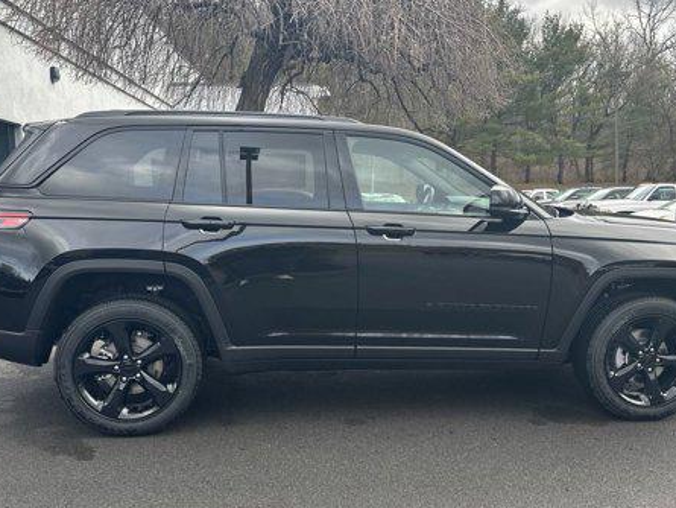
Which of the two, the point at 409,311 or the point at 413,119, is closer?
the point at 409,311

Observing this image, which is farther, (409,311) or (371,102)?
(371,102)

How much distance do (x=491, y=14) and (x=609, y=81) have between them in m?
35.0

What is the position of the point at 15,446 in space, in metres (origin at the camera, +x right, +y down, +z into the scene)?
(-1.91, 1.14, 3.64)

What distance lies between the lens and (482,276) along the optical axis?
3.71m

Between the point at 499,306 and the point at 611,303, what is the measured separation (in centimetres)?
82

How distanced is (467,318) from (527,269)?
49 centimetres

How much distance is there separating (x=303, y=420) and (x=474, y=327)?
1293mm

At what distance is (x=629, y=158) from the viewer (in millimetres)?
45282

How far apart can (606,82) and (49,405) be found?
46.4 m

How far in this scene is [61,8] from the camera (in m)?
8.37

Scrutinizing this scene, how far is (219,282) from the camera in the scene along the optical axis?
364 cm

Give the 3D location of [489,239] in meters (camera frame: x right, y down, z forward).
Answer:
(0.95, -0.09, 3.71)

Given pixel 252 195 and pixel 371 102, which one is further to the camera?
pixel 371 102

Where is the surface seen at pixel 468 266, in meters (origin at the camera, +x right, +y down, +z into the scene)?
(0.81, 0.08, 3.69)

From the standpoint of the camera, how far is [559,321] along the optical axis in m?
3.79

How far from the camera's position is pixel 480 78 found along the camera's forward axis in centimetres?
986

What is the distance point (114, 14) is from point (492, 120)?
1333 inches

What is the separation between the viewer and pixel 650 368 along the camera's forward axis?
389 cm

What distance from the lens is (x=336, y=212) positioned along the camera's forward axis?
3702mm

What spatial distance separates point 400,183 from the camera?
12.7 ft
